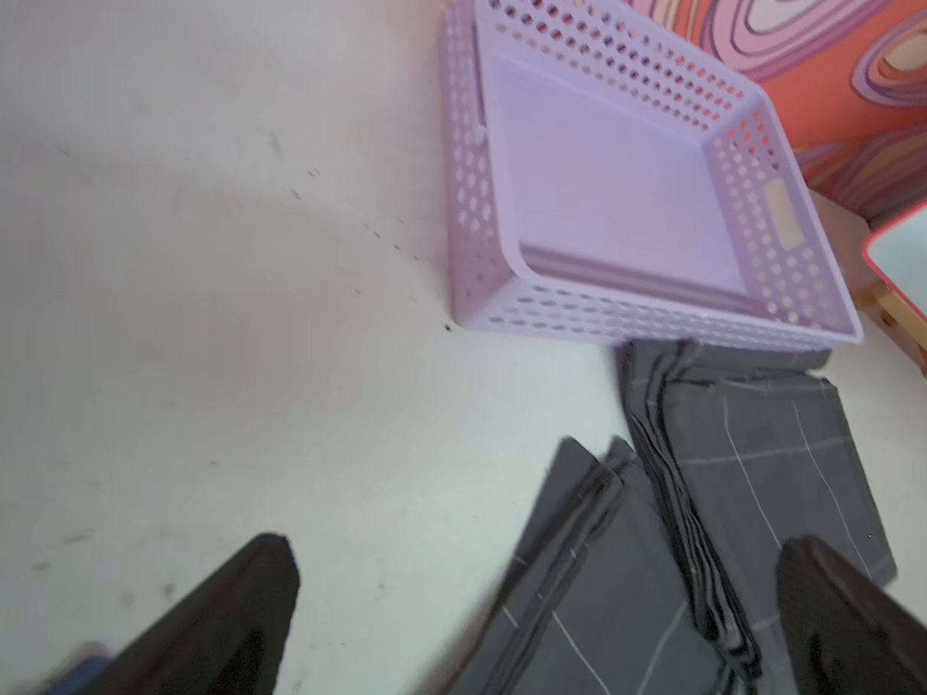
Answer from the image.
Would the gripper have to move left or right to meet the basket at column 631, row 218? right
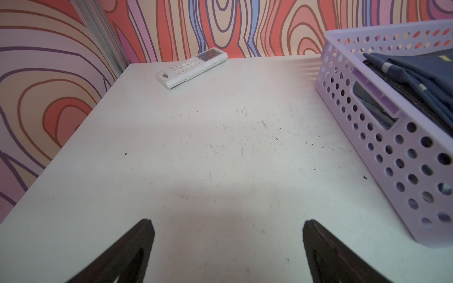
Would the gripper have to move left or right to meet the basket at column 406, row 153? right
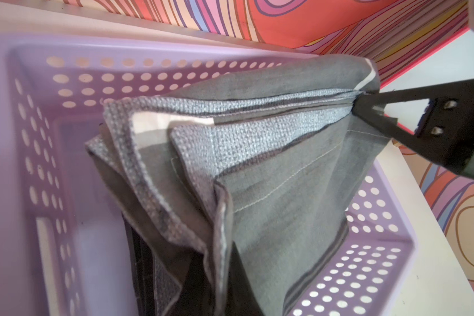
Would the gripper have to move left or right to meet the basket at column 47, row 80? left
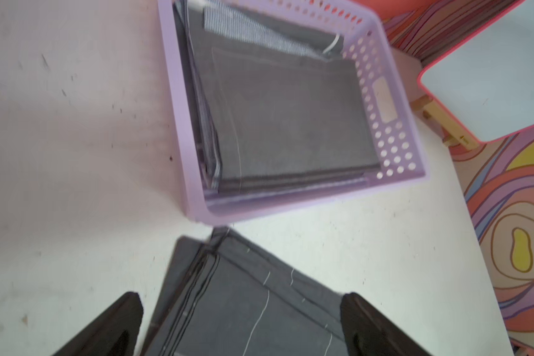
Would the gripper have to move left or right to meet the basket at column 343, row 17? right
